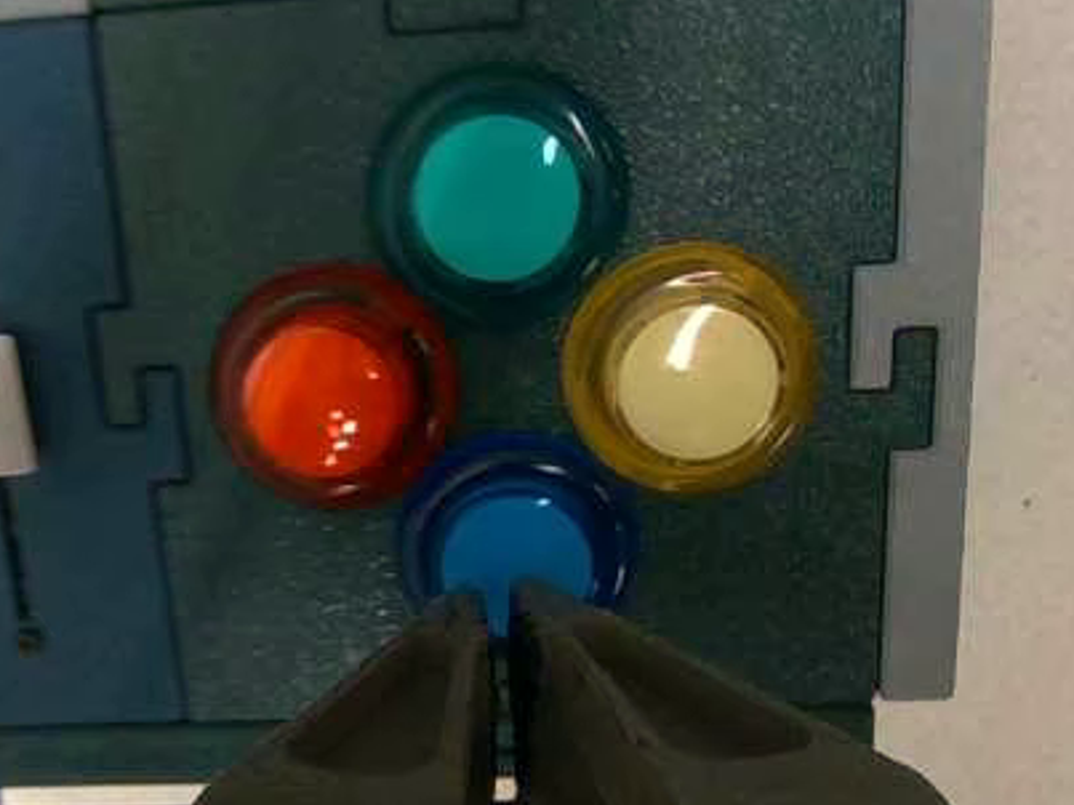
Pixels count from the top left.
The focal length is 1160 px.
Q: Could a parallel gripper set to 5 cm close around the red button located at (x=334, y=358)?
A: Yes.
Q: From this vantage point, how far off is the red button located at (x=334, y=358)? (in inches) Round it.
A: 6
